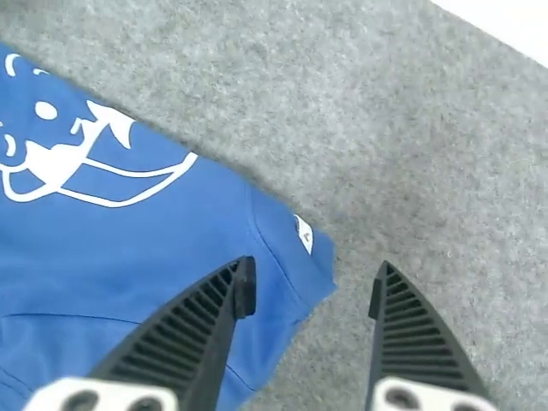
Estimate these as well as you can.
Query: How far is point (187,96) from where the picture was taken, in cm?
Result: 23.7 centimetres
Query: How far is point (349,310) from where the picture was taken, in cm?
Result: 25.0 centimetres
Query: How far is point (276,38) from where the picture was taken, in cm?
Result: 25.2 centimetres
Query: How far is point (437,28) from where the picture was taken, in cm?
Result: 27.9 centimetres
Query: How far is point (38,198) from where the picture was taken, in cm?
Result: 21.5 centimetres
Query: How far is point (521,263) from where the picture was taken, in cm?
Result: 28.0 centimetres
